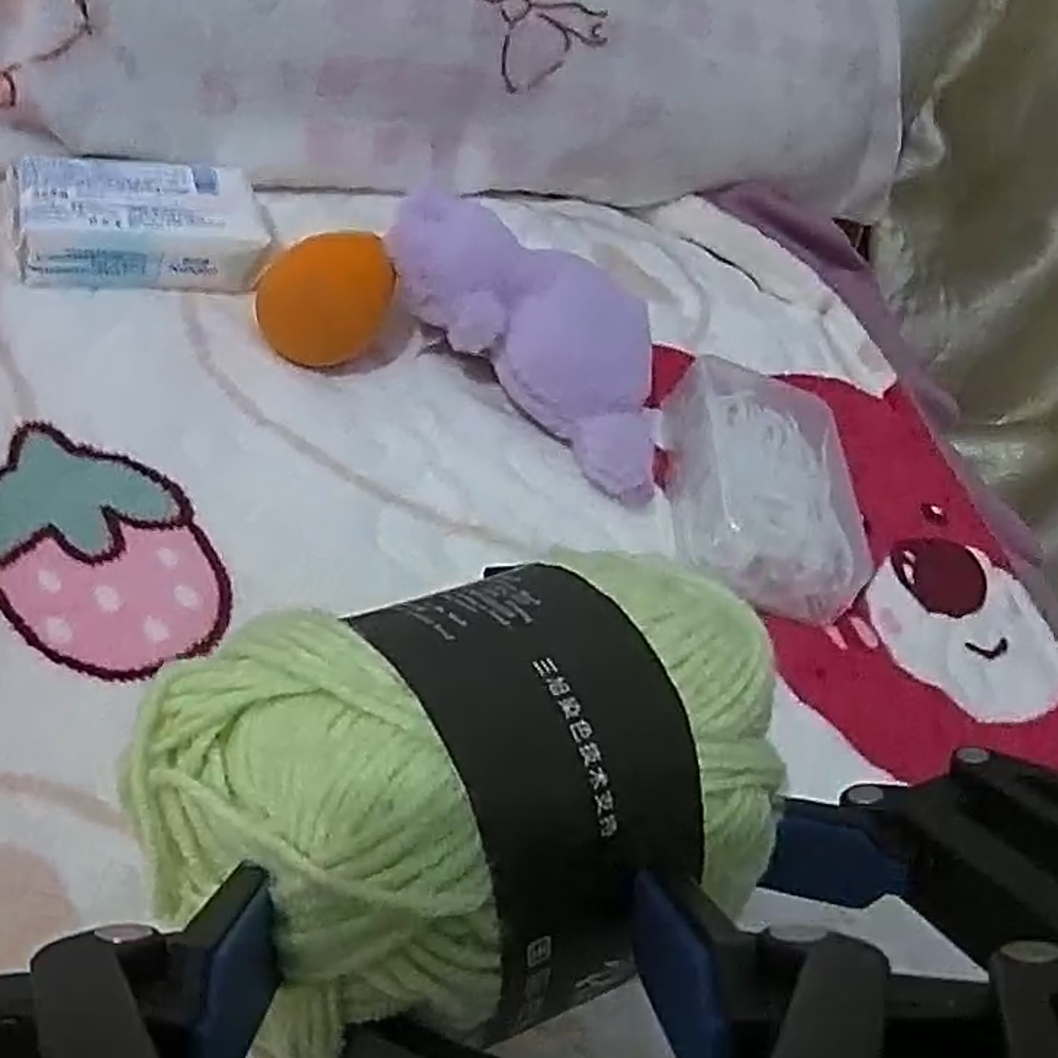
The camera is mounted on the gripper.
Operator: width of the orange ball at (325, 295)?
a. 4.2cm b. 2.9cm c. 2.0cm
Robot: a
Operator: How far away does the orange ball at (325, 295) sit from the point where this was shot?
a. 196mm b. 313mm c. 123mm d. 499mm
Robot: b
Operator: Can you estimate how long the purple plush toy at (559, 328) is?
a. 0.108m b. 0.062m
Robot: a
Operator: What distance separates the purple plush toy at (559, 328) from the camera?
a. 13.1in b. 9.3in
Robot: a
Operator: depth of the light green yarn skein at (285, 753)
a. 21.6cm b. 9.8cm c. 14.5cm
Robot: c
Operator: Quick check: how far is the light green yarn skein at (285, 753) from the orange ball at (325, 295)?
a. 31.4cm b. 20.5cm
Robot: b
